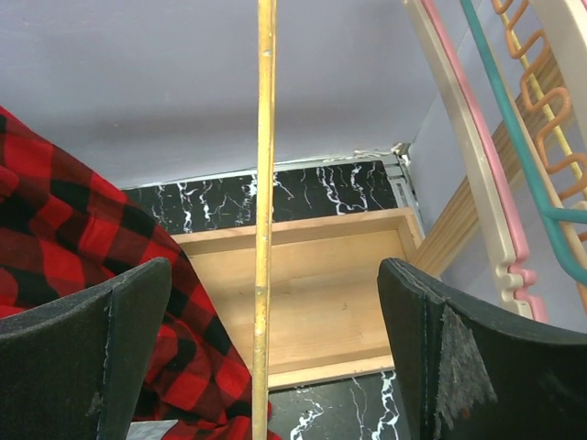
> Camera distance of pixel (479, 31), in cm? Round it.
25 cm.
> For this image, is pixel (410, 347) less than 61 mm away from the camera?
No
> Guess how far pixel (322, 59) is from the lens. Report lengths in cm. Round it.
53 cm or so.
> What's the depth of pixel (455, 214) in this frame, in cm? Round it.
About 41 cm from the camera.
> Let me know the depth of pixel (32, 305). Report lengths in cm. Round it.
25 cm, roughly.
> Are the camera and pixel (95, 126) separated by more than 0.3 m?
Yes
